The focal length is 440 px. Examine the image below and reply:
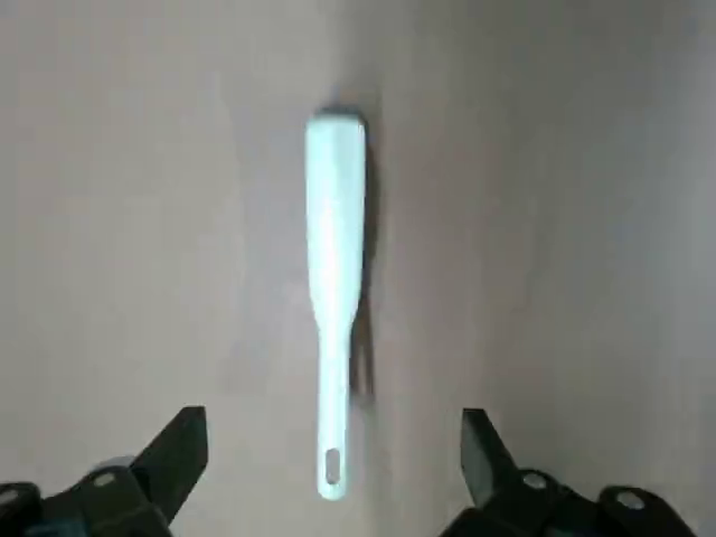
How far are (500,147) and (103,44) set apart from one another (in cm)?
30.6

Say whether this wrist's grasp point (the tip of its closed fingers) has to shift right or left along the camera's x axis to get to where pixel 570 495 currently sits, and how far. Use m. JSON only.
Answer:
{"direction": "right", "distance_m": 0.057}

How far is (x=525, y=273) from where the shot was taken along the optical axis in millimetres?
351

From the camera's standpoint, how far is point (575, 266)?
1.134ft

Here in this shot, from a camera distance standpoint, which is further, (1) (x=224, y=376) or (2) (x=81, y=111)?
(1) (x=224, y=376)

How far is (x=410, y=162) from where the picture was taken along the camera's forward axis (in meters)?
0.33

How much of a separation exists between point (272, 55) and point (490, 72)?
158mm

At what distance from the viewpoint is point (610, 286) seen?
0.35m

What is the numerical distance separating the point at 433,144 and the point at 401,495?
33.6 centimetres

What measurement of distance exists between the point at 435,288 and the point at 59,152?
0.33 meters

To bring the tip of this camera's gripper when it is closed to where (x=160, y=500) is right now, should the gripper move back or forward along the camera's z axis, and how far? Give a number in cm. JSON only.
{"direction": "back", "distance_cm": 4.3}

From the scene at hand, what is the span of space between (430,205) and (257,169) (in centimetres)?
13.8

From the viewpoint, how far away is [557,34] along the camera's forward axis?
0.972 feet

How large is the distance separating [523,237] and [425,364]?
136mm

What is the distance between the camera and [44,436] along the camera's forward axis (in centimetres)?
44.3

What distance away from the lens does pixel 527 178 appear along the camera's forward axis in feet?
1.07

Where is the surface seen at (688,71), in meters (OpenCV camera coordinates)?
(0.227, -0.141, 0.297)

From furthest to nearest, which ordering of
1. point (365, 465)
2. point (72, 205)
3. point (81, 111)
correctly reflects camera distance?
point (365, 465), point (72, 205), point (81, 111)

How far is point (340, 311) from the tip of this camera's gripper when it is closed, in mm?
165

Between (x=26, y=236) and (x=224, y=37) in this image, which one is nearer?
(x=224, y=37)

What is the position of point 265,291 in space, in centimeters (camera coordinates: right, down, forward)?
(-8.1, 1.4, 37.4)

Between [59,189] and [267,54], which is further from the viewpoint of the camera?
[59,189]

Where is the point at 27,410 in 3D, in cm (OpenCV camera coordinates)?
(-33.5, 13.7, 43.4)

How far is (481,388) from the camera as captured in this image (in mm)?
387

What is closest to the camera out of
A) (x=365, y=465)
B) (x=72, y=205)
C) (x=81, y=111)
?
(x=81, y=111)

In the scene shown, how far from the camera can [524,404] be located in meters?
0.39

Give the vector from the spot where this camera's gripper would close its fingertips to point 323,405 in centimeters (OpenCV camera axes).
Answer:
(-1.9, 4.9, 17.4)
